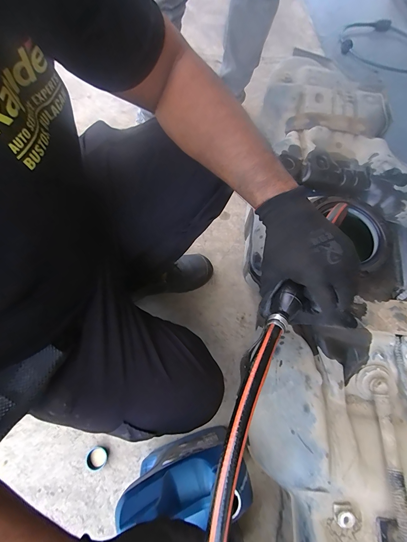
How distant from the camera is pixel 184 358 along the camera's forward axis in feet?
1.522

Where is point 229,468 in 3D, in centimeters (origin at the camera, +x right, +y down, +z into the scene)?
(2.2, 16.7, 22.4)

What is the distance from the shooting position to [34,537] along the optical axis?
0.245 m

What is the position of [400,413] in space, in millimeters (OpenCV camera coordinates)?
(345, 249, 467)

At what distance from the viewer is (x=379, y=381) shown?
1.460ft

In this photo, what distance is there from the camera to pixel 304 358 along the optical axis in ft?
1.475

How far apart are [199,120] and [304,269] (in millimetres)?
208

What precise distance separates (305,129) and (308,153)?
122mm

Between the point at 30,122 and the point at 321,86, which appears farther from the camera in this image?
the point at 321,86

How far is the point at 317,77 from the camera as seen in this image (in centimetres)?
88.8

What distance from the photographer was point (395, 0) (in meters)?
1.482

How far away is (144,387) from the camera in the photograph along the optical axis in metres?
0.410

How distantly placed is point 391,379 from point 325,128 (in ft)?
2.127

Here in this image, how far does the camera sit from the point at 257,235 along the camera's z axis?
62.8cm

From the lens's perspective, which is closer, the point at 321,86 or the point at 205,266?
the point at 205,266

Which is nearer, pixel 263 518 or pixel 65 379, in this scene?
pixel 65 379

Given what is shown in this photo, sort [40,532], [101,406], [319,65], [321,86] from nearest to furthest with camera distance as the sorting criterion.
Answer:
[40,532], [101,406], [321,86], [319,65]

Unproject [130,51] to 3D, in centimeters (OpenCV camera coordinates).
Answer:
(-7.4, -22.3, 27.1)

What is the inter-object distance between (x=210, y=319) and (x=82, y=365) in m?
0.421

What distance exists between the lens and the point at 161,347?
446 millimetres

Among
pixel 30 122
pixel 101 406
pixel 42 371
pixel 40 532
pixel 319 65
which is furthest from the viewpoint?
pixel 319 65

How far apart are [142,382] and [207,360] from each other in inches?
5.60

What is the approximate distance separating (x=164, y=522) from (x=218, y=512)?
0.087 metres
